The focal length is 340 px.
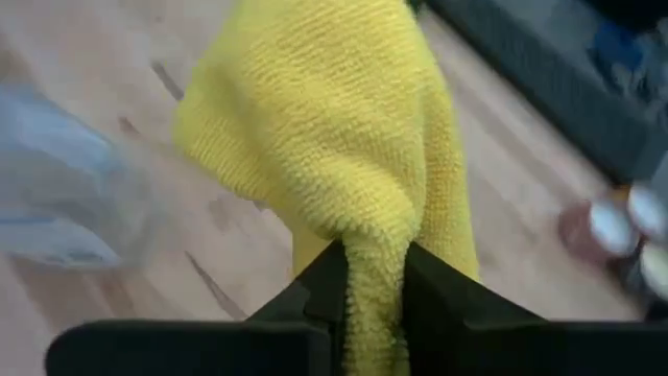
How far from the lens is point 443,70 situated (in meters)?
0.422

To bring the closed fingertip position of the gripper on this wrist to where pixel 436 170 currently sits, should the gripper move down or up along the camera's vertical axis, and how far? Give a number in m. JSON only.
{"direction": "up", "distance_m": 0.025}

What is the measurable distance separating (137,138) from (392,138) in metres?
0.297

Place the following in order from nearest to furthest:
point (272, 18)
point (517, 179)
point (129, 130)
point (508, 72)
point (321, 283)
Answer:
point (321, 283), point (272, 18), point (129, 130), point (517, 179), point (508, 72)

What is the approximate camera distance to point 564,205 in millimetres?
368

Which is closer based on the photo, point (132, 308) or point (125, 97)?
point (132, 308)

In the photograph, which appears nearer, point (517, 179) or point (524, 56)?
point (517, 179)

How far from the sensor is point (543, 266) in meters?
0.331

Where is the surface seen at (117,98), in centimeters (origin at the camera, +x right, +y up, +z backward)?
(-21.2, 8.9, -32.6)

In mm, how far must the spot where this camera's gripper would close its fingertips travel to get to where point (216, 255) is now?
208

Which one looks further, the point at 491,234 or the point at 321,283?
the point at 491,234

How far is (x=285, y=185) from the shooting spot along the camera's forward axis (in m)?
0.098

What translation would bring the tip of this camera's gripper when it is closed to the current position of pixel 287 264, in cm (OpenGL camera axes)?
(-5.2, -4.5, -18.0)

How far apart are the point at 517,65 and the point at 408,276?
1.473 feet

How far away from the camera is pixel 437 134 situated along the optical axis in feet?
0.373

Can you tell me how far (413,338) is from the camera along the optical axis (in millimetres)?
82

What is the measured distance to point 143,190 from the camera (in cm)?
29.4

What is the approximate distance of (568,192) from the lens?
376 millimetres

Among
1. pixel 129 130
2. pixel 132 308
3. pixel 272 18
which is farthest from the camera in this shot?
pixel 129 130

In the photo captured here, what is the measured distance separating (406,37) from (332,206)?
58mm

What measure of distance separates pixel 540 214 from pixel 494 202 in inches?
2.07

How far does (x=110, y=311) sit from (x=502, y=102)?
45.7 centimetres

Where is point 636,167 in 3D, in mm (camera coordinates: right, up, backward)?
(352, 27, -392)

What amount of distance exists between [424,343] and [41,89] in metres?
0.404

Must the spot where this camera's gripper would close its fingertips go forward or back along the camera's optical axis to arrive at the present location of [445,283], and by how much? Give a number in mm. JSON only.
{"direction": "back", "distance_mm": 38}

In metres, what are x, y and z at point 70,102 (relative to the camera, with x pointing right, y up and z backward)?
(-0.250, 0.082, -0.316)

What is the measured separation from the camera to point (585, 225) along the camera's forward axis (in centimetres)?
34.3
